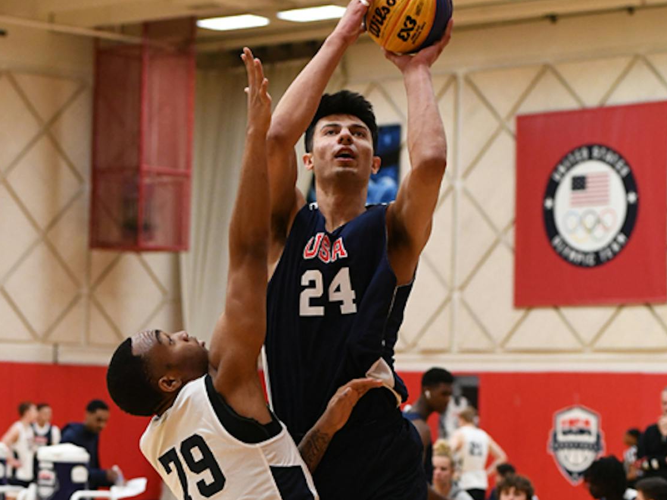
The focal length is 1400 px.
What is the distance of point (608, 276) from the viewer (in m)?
16.0

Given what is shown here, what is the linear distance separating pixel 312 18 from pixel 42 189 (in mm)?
4215

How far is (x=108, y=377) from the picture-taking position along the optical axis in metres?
3.67

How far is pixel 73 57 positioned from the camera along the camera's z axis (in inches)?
729

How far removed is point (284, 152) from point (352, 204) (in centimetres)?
27

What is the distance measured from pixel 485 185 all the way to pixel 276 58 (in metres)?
3.59

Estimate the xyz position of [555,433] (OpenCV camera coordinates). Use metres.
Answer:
(2.55, 2.10, 16.06)

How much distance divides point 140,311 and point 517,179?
218 inches

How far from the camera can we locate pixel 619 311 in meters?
15.9

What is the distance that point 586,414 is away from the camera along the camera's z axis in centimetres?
1585

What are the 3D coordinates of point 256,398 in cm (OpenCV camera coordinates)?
(-20, 38, 359)

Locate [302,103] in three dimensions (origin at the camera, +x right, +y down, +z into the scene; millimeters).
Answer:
(-82, -391, 3743)

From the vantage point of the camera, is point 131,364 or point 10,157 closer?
point 131,364

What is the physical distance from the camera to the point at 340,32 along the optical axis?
374cm

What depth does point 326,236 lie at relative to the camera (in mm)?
3882

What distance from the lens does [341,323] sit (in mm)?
3805

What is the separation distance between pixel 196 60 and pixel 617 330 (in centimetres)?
730

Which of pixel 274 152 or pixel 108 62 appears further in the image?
pixel 108 62

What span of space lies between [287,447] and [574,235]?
12.9m

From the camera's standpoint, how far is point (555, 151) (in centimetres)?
1648

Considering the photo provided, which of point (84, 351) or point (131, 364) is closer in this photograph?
point (131, 364)
